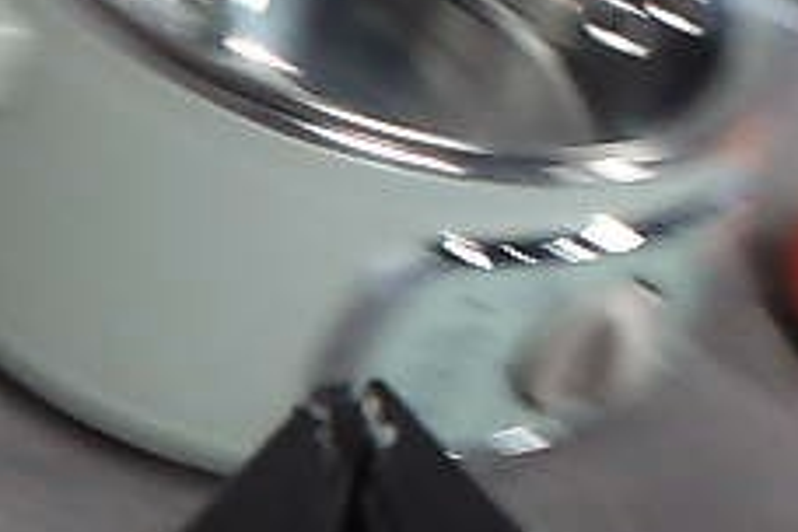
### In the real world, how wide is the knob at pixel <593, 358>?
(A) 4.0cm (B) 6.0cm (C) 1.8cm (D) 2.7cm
A

